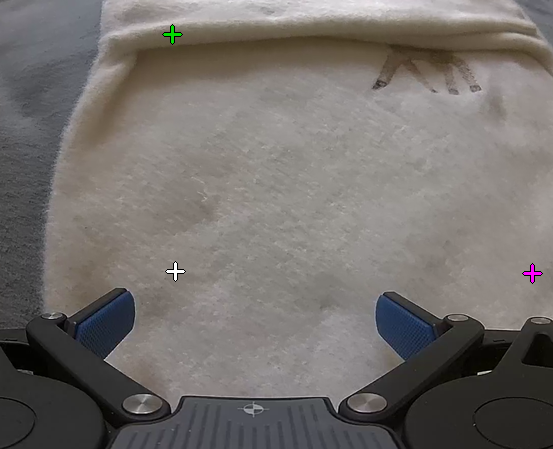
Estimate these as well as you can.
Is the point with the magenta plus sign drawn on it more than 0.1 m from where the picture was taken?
yes

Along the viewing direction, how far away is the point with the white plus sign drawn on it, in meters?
around 0.17 m

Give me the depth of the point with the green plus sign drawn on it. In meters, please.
around 0.23 m

